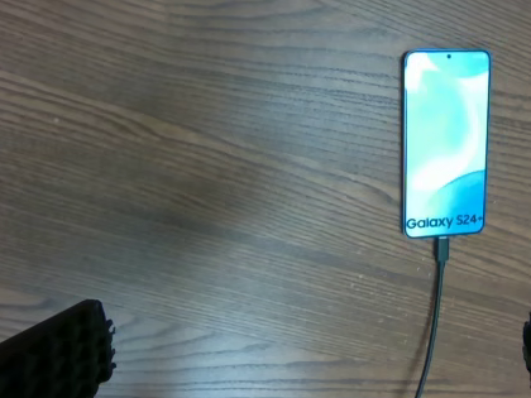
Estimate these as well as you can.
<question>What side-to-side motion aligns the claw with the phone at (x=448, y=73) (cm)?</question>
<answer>right by 11.6 cm</answer>
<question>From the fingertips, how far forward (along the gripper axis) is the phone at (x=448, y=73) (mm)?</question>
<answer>268 mm</answer>
